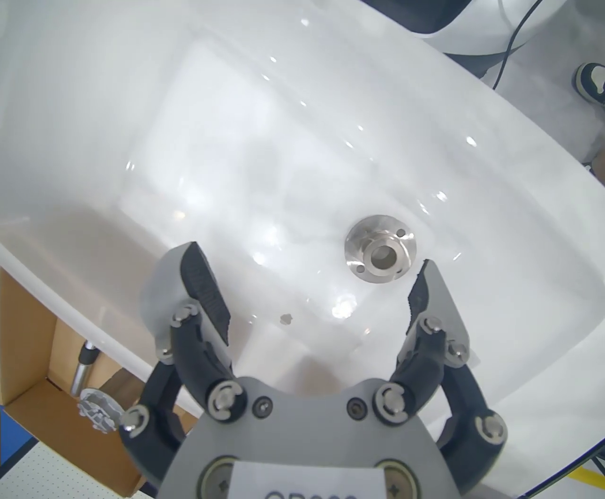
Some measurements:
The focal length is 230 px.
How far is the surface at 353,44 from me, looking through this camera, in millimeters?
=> 141 millimeters
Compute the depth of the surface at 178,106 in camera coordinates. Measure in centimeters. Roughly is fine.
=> 17 centimeters
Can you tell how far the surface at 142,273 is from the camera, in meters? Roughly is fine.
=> 0.17 meters
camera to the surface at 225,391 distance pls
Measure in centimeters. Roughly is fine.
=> 6 centimeters
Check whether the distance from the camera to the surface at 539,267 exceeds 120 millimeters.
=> yes
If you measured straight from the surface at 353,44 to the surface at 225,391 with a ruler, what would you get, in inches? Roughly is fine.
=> 8 inches
